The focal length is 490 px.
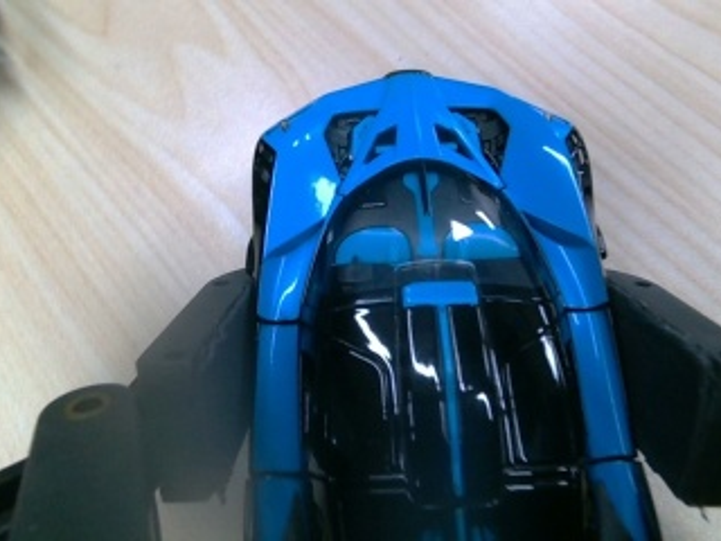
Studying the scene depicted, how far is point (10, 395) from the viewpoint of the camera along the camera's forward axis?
0.355ft

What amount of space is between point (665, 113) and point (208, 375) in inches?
5.14

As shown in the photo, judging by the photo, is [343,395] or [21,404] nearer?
[343,395]

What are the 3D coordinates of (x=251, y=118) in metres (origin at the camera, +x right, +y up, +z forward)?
(-0.029, 0.041, 0.132)

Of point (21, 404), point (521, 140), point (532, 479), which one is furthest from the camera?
point (21, 404)

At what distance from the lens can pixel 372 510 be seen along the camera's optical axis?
0.201 feet

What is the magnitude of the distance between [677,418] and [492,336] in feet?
0.09

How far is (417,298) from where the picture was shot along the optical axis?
6.8cm

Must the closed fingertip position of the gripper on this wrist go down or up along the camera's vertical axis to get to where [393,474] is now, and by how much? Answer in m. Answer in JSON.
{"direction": "down", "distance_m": 0.019}

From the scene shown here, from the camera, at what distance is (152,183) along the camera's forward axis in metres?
0.13

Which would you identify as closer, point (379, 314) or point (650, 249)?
point (379, 314)

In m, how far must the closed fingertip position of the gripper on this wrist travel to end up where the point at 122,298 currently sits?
0.07

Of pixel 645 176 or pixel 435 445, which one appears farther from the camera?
pixel 645 176

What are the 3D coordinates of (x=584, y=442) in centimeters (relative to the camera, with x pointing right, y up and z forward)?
(3.0, -2.3, 6.4)

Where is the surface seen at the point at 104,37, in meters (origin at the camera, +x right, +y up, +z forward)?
(-0.075, 0.069, 0.146)

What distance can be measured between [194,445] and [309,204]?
0.132 feet

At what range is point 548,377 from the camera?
0.07 meters

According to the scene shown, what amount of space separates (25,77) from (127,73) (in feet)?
0.10

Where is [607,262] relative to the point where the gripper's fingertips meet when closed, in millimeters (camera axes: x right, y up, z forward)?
(44, 8, 0)

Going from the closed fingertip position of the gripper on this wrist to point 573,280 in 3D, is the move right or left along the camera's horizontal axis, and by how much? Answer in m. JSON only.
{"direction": "right", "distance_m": 0.019}

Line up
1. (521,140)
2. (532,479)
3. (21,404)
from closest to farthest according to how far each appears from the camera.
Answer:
(532,479) → (521,140) → (21,404)

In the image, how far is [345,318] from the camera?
0.232 ft

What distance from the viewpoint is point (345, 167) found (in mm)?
83

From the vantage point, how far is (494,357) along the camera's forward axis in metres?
0.07

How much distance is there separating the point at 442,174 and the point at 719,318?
7.6 cm

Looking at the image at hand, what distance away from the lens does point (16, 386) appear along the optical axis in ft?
0.36
